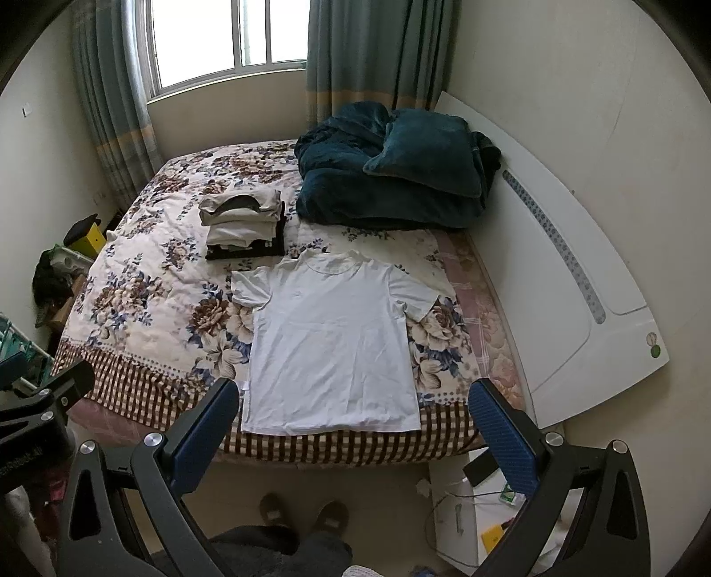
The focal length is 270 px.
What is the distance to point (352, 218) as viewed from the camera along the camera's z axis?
98.6 centimetres

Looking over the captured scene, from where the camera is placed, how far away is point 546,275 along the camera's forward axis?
665mm

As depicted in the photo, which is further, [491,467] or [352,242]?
[352,242]

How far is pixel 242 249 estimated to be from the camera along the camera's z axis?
89.2 cm

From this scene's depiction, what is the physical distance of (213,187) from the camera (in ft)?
3.809

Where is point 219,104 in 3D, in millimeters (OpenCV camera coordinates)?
(-929, -1349, 1352)

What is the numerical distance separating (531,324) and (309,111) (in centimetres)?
169.7

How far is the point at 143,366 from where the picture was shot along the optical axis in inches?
24.15

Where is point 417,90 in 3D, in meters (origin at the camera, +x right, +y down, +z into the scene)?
(0.402, -1.319, 1.318)

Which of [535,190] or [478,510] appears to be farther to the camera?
[535,190]

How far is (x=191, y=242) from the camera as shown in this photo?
0.936 meters

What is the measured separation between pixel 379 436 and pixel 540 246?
722 mm

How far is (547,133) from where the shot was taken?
1.984ft

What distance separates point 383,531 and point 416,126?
1527 millimetres

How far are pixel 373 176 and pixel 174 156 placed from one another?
5.911 ft

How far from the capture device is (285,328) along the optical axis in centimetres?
75.0

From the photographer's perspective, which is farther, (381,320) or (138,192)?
(138,192)

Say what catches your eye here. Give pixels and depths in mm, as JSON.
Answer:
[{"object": "white headboard", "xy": [573, 284], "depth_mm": 561}]
